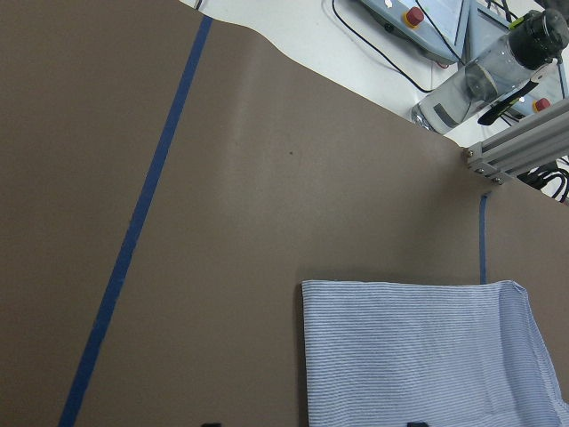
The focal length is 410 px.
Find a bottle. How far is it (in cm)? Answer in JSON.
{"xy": [538, 37], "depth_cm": 51.3}
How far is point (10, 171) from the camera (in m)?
0.303
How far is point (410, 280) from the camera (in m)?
0.448
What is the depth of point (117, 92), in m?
0.360
